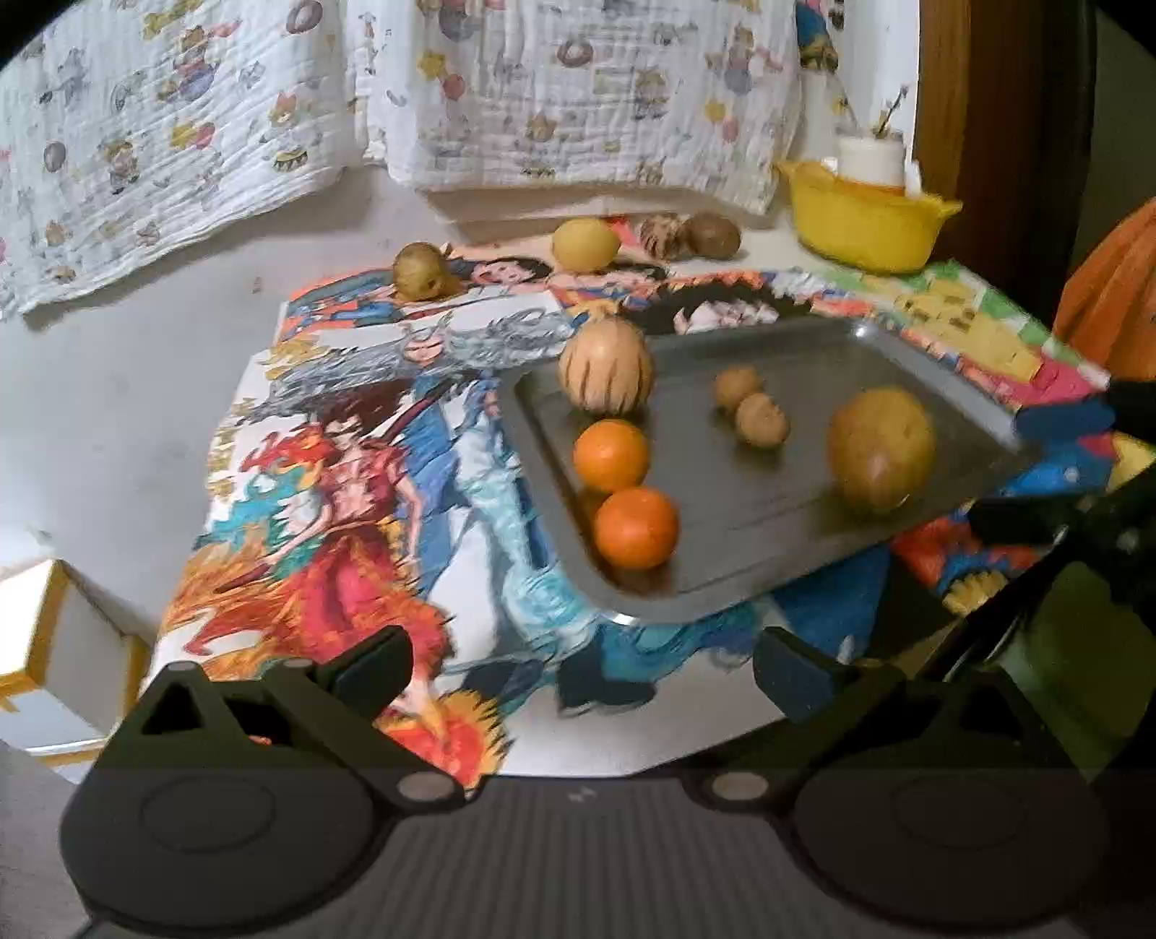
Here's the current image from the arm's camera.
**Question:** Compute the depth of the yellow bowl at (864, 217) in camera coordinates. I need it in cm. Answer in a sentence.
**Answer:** Along the camera's viewing axis, the yellow bowl at (864, 217) is 43.3 cm out.

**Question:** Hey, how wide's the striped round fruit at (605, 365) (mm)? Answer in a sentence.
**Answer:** The width of the striped round fruit at (605, 365) is 52 mm.

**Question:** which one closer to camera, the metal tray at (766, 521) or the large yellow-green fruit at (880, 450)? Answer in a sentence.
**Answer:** For the metal tray at (766, 521) versus the large yellow-green fruit at (880, 450), closer to the camera is the large yellow-green fruit.

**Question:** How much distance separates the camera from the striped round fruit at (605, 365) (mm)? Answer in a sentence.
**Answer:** In camera coordinates, the striped round fruit at (605, 365) has a depth of 273 mm.

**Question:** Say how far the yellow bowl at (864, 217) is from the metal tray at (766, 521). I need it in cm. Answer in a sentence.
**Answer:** The distance of the yellow bowl at (864, 217) from the metal tray at (766, 521) is about 41.0 cm.

